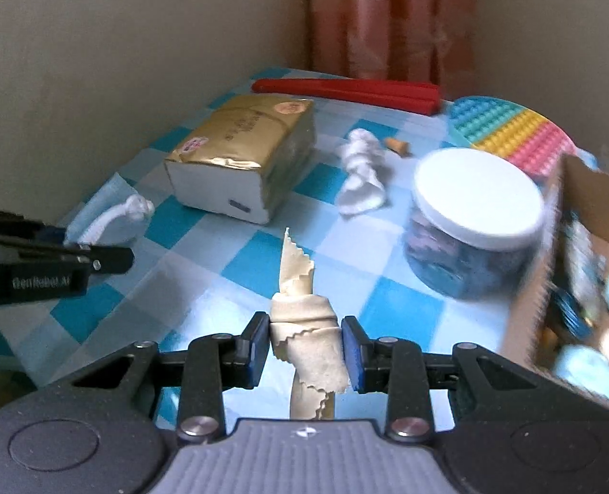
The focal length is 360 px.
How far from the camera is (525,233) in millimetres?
194

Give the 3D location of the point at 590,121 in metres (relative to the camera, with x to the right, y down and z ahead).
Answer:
(0.906, -0.393, 0.808)

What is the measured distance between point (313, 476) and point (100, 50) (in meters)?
0.407

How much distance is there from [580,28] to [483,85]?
0.398 m

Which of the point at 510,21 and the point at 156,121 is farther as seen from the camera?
the point at 510,21

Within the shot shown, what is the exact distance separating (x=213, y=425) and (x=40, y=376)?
0.237 metres

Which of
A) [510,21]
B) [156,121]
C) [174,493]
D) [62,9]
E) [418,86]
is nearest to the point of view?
[174,493]

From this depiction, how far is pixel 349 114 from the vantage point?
43.4 cm

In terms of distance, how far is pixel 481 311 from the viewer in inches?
9.24

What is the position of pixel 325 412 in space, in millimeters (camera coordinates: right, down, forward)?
(8, 64, 127)

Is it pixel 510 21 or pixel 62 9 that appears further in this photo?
pixel 510 21

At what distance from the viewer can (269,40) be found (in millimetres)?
541

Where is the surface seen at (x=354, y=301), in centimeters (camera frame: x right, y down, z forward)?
(3.5, 3.8, 24.7)

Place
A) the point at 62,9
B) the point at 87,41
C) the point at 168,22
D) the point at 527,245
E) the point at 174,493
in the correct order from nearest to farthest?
the point at 174,493, the point at 527,245, the point at 62,9, the point at 87,41, the point at 168,22

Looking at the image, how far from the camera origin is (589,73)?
71.5 cm

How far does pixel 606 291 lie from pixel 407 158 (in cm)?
24.1

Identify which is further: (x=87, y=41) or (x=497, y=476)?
(x=87, y=41)

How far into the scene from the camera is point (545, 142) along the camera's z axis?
1.233 ft

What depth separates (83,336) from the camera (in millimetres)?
229

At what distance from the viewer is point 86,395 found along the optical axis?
64 millimetres

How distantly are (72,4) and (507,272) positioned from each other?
0.450m

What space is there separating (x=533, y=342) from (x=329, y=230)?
0.187 metres

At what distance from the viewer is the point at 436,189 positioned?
8.75 inches
